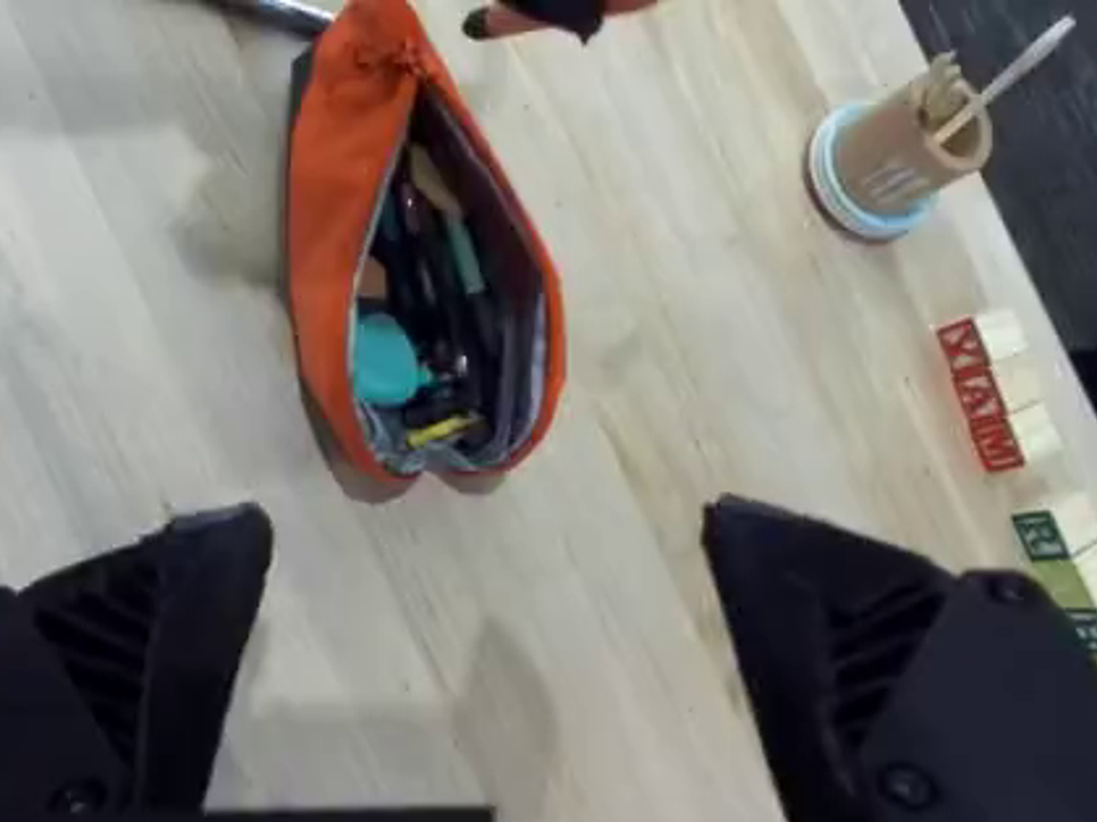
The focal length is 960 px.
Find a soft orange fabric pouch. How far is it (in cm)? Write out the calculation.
Pixel: (378, 95)
Edge pixels: (287, 246), (535, 228)
Size in pixels = sqrt((535 - 287)^2 + (246 - 228)^2) = 249 px
Physical size ≈ 10.8 cm
Depth = focal length * physical size / size in pixels = 960 * 10.8 / 249 = 41.6 cm
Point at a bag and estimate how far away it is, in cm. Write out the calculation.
Pixel: (425, 289)
Edge pixels: (285, 248), (533, 226)
Size in pixels = sqrt((533 - 285)^2 + (248 - 226)^2) = 249 px
Physical size ≈ 10.9 cm
Depth = focal length * physical size / size in pixels = 960 * 10.9 / 249 = 42.0 cm
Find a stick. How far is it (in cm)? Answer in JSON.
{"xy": [1035, 53], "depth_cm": 48.7}
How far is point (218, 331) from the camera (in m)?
0.45
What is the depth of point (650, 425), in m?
0.51
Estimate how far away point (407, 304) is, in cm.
43.8
